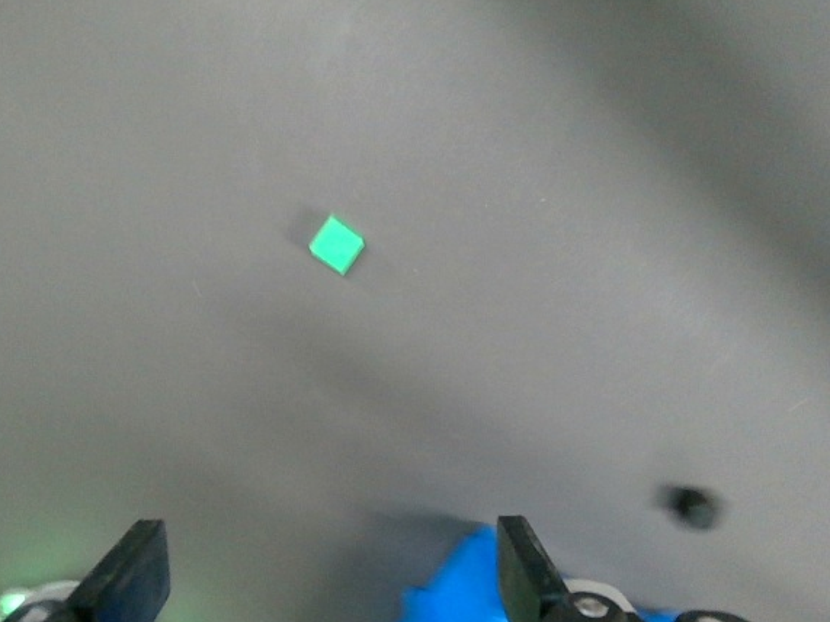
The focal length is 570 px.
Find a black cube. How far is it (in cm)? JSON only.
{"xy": [692, 505], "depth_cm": 63.1}
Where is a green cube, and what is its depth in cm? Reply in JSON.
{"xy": [337, 247], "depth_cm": 50.6}
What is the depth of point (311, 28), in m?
0.473
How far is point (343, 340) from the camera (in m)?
0.567
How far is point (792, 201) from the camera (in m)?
0.534
